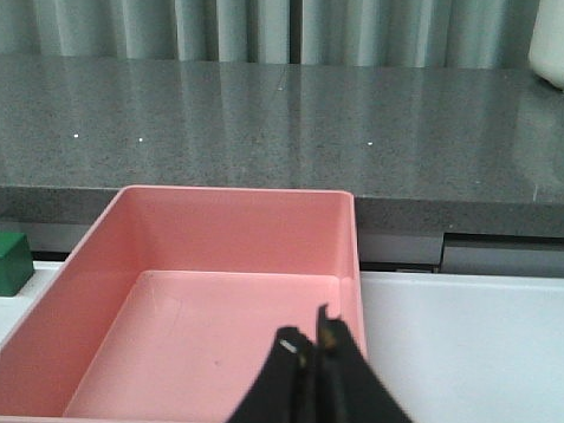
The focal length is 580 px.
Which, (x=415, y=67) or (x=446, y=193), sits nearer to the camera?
(x=446, y=193)

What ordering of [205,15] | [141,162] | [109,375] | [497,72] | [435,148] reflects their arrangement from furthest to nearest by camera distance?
[205,15] > [497,72] > [435,148] > [141,162] > [109,375]

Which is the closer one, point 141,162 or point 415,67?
point 141,162

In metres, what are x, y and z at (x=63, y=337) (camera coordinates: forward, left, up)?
(0.464, 0.170, -0.098)

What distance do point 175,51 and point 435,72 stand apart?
539 millimetres

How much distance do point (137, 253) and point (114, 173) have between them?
0.327 ft

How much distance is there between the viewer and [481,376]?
501 millimetres

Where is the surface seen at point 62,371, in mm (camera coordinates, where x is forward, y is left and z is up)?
(460, 170, -124)

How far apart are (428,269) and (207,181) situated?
0.880 feet

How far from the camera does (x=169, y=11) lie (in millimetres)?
1205

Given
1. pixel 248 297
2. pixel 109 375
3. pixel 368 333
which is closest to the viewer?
pixel 109 375

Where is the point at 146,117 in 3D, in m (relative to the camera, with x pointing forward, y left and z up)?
(0.853, 0.197, 0.136)

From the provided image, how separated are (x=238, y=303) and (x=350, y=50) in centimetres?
75.4

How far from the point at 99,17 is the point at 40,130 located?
0.511m

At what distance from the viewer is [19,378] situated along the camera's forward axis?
0.401 meters

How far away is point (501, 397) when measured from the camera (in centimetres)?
47.8

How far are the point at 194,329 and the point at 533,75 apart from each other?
0.879 meters

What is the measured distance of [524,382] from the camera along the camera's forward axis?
0.495 meters

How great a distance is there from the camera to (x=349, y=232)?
0.544 m

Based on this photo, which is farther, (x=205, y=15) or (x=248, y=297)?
(x=205, y=15)

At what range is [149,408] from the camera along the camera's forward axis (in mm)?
464

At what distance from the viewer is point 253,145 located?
2.461ft

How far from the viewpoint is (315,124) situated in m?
0.832
